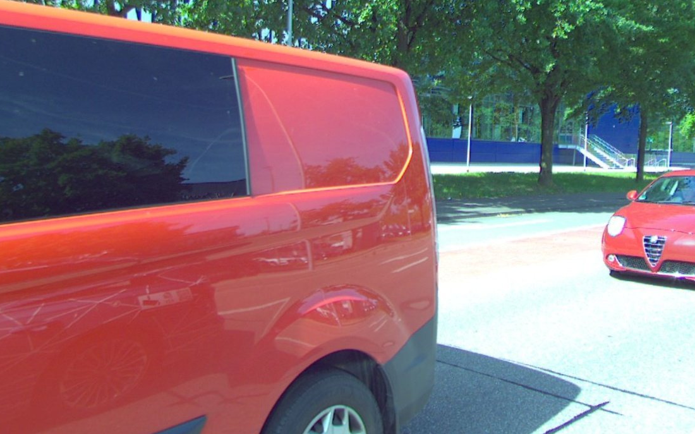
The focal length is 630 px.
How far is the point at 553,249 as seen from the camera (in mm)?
11100

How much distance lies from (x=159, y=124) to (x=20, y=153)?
75cm

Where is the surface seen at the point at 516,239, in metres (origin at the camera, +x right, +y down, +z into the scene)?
(3.18, 0.38, 12.36)

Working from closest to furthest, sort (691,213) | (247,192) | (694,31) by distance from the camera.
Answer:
(247,192), (691,213), (694,31)

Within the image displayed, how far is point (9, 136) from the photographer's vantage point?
67.6 inches

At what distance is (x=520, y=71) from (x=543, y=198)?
603 centimetres

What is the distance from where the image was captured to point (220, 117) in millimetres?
2224

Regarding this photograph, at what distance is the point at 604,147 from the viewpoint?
209 ft

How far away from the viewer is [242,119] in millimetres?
2207

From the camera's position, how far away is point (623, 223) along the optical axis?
341 inches

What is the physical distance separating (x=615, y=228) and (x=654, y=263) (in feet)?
2.05

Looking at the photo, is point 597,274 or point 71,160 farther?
point 597,274

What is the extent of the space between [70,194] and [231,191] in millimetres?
549

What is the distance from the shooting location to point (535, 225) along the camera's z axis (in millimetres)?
15074

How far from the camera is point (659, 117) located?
34.5 m

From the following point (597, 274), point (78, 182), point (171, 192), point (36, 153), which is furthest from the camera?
point (597, 274)

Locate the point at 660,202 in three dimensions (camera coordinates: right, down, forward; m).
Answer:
(4.17, -0.22, 8.83)

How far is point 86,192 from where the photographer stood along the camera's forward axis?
5.81 ft

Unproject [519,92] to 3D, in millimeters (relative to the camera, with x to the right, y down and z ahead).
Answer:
(8066, -5753, 30217)

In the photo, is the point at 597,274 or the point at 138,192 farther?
the point at 597,274

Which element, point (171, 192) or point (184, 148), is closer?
point (171, 192)

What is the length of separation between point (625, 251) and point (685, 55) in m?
23.1

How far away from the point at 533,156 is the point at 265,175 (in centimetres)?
5464
